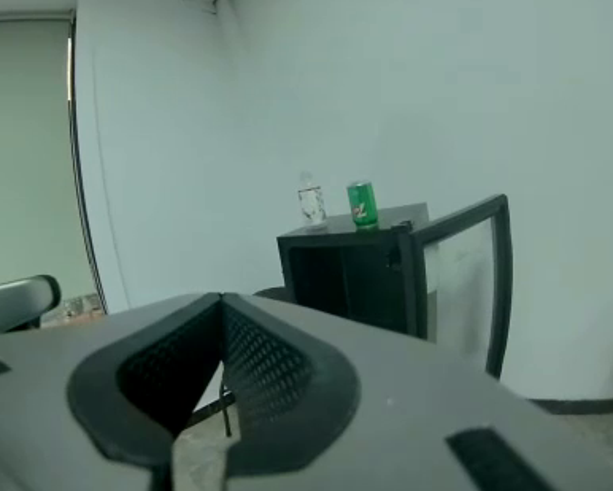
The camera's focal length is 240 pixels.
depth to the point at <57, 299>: 0.128 m.
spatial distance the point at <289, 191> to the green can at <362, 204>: 0.842 m.
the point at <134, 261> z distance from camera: 0.938 m.
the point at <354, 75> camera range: 0.969 m.
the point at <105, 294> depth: 0.846 m.
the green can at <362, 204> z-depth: 0.625 m.
